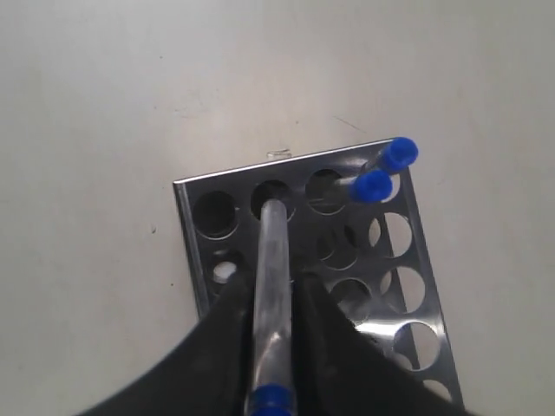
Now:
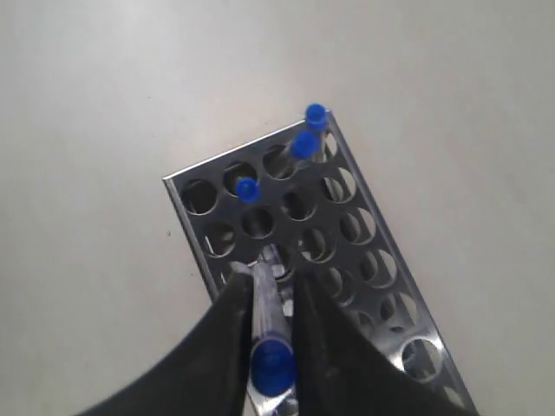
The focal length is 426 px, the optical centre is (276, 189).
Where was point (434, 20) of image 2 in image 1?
[507, 43]
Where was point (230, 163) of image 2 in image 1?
[263, 178]
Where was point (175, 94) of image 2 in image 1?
[192, 59]
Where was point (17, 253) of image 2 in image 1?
out of view
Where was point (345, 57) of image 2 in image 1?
[401, 62]
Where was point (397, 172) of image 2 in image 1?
[431, 210]
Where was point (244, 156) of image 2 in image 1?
[284, 173]
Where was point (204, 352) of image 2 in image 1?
on the gripper
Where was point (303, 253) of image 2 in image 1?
hidden
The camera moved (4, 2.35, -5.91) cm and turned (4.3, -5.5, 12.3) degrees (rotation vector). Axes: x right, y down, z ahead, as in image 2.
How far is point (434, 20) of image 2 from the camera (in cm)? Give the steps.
Same point in image 1: (507, 43)
Lens distortion: small
Without the rotation = (507, 43) rotated by (-4.3, 5.5, -12.3) degrees = (520, 20)
Shift in x = 520 − 434 = 86 px
Pixels from centre = 520 − 276 = 244 px
Depth = (focal length × move right − pixels from centre × move ahead) ÷ shift = (426 × 4 − 244 × (-5.91)) ÷ 86 = (1704 − (-1442.04)) ÷ 86 = 3146.04 ÷ 86 = 36.6 cm
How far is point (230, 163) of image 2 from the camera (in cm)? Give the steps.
Same point in image 1: (263, 178)
Lens distortion: small
Without the rotation = (263, 178) rotated by (-4.3, 5.5, -12.3) degrees = (305, 208)
Shift in x = 305 − 230 = 75 px
Pixels from centre = 305 − 276 = 29 px
Depth = (focal length × move right − pixels from centre × move ahead) ÷ shift = (426 × 4 − 29 × (-5.91)) ÷ 75 = (1704 − (-171.39)) ÷ 75 = 1875.39 ÷ 75 = 25.0 cm
